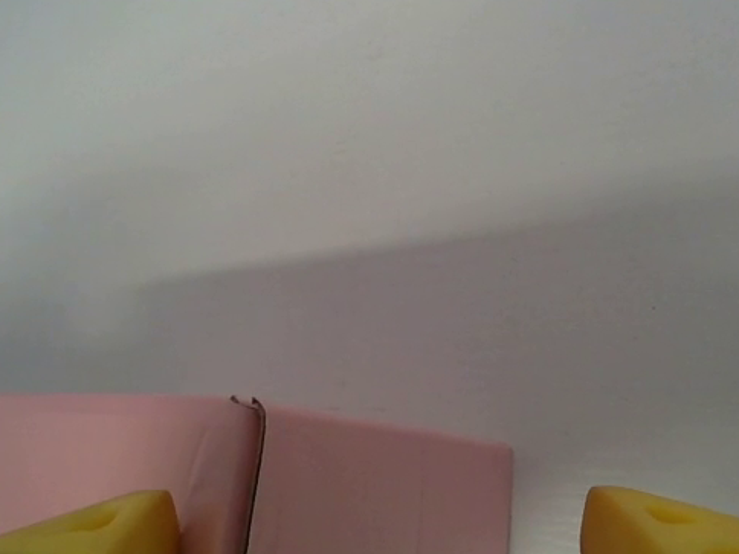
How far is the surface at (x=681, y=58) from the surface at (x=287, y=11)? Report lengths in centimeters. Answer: 17.3 centimeters
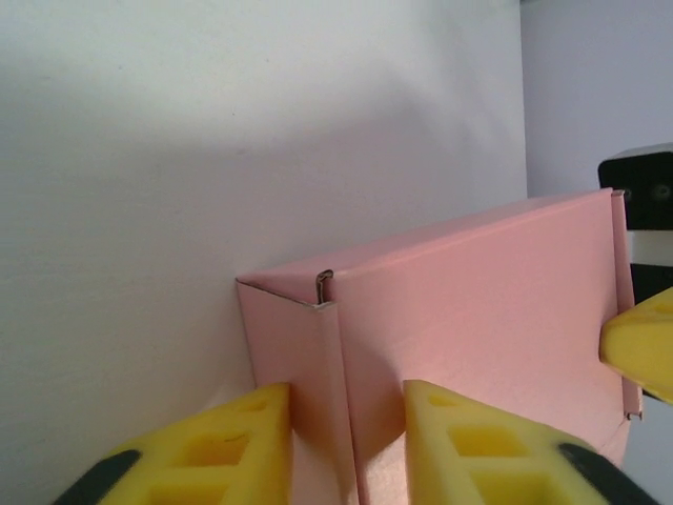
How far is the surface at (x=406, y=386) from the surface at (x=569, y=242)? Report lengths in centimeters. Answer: 8.5 centimeters
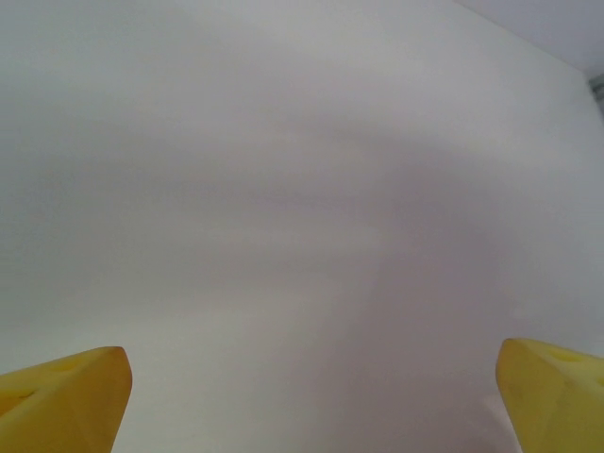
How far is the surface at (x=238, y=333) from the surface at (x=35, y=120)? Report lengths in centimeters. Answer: 14.1 centimeters
